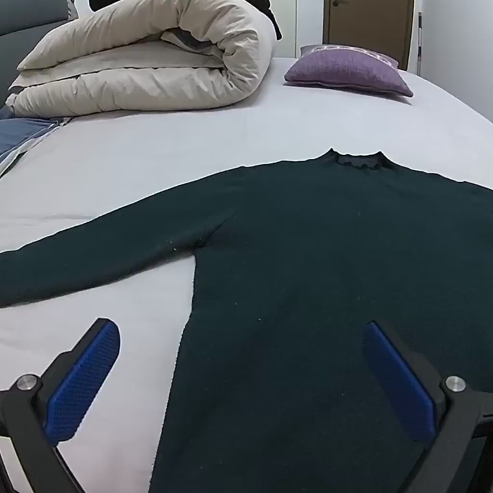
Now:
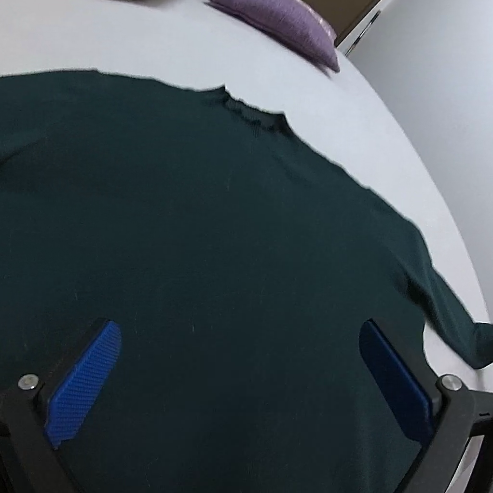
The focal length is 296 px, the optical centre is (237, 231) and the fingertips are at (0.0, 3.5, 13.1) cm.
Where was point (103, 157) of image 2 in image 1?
[274, 217]
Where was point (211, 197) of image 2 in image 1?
[349, 224]
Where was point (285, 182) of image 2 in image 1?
[396, 199]
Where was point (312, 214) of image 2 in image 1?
[421, 215]
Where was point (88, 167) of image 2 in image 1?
[266, 225]
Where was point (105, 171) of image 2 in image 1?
[278, 226]
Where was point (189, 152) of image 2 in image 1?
[326, 200]
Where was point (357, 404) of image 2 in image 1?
[485, 337]
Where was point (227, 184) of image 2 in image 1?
[357, 213]
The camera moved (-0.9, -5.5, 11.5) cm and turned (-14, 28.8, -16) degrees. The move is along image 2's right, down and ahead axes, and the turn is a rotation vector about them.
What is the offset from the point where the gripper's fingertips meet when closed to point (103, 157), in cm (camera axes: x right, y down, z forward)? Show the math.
Match in image 1: (274, 217)
Lens distortion: too large to triangulate
Depth ≈ 20.4 cm
Right of the camera ≈ -10.2 cm
Down from the camera ≈ -5.7 cm
From the fingertips = (right, down, depth) - fingertips = (-10.2, -5.7, 20.4) - (0.0, 3.5, 13.1) = (-10.2, -9.2, 7.3) cm
Between the fingers? no
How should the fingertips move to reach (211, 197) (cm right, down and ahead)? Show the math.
Match in image 1: (349, 224)
Lens distortion: small
Without the rotation = (349, 224) rotated by (14, -28.8, 16) degrees = (205, 162)
Disparity in y = 162 - 197 = -35 px
Pixels from centre = 162 - 231 = -69 px
Depth = (focal length * move down - pixels from centre * move ahead) / disparity = (296 * (-5.5) - (-69) * 11.5) / (-35) = (-1628 - (-793.5)) / (-35) = -834.5 / (-35) = 23.8 cm
Right of the camera = (x - centre x) * depth / focal length = (211 - 237) * 23.8 / 296 = -2.1 cm
Down from the camera = (y - centre y) * depth / focal length = (197 - 231) * 23.8 / 296 = -2.7 cm
From the fingertips = (right, down, depth) - fingertips = (-2.1, -2.7, 23.8) - (0.0, 3.5, 13.1) = (-2.1, -6.2, 10.7) cm
Between the fingers? no
